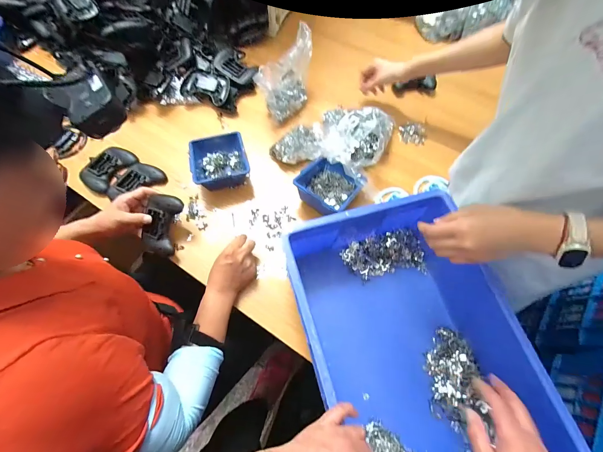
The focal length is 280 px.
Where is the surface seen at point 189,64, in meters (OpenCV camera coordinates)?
(-0.314, -0.455, 0.790)

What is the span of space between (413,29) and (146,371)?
1155mm

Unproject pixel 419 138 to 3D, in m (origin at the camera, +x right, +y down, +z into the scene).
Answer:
(0.311, -0.230, 0.740)

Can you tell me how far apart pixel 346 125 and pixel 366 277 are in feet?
1.190

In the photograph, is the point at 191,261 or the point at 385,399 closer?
the point at 385,399

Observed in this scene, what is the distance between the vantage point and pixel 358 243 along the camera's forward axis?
0.596m

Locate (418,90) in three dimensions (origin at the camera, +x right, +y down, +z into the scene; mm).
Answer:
(346, -402, 833)

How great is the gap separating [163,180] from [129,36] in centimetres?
45.5

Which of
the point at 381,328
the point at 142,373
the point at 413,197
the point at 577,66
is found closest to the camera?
the point at 577,66

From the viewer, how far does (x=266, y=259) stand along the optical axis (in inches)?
23.54

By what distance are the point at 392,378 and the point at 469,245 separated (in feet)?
1.007

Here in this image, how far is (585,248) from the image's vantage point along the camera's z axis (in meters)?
0.307

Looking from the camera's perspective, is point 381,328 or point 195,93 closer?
point 381,328

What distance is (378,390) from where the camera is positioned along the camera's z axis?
517 mm

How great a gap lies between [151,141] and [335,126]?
1.546 ft

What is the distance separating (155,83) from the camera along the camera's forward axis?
29.78 inches

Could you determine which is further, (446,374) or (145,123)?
(145,123)

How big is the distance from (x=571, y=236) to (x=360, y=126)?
0.463 m

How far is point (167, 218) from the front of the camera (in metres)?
0.572

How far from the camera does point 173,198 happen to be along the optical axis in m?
0.570

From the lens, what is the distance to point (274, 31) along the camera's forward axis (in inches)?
35.22

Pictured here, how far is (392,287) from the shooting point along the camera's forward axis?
1.909 ft

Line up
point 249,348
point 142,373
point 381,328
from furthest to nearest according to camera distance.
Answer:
point 249,348, point 381,328, point 142,373
